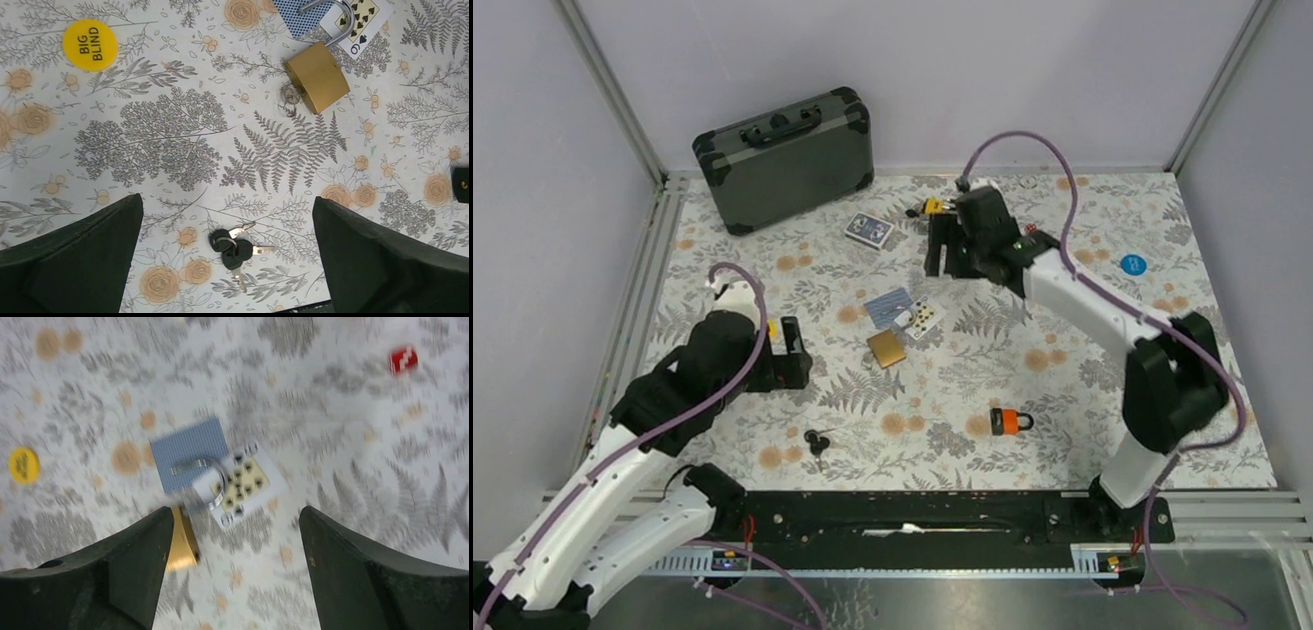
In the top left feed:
1. Determine whether the yellow chip at (90, 44) is narrower than 0.028 m. Answer yes or no.
no
